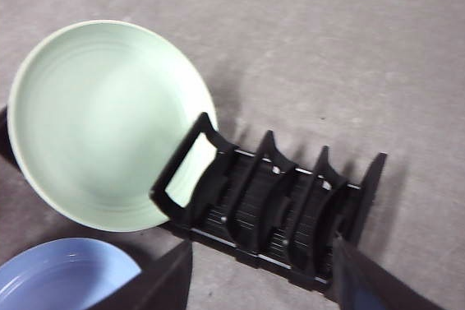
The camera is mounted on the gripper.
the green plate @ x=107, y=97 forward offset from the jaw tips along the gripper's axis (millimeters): 258
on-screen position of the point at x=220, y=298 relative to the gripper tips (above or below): below
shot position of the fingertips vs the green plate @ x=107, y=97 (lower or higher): lower
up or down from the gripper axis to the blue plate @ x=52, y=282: down
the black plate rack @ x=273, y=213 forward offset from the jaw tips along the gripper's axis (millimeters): 225
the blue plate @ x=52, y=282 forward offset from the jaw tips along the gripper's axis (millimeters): 200
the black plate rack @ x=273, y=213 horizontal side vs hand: right
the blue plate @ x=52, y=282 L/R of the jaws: left
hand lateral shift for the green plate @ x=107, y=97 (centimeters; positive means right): -15
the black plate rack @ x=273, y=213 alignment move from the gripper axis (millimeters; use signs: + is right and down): 12, 111
